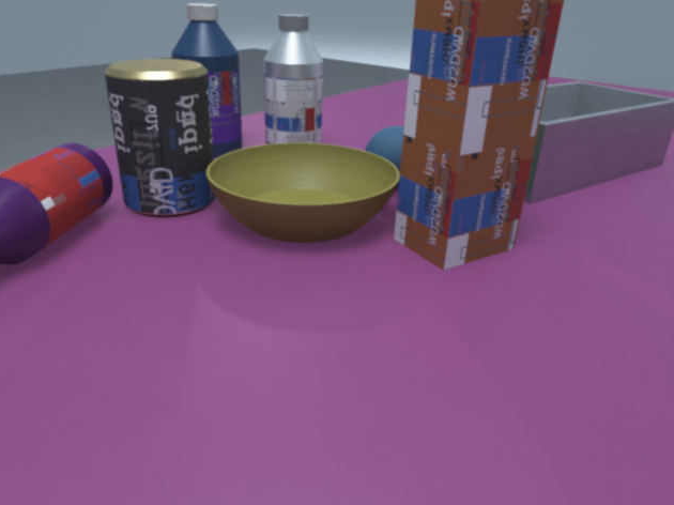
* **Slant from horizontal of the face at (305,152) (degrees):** 72
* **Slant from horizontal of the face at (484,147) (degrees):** 90
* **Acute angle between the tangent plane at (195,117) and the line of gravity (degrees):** 0
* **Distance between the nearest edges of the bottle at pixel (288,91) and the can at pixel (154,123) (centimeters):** 12
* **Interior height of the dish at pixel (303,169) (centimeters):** 4
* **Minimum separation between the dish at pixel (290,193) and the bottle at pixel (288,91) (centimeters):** 8
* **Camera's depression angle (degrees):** 27
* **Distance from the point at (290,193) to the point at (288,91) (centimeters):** 13
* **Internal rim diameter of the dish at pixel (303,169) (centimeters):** 14
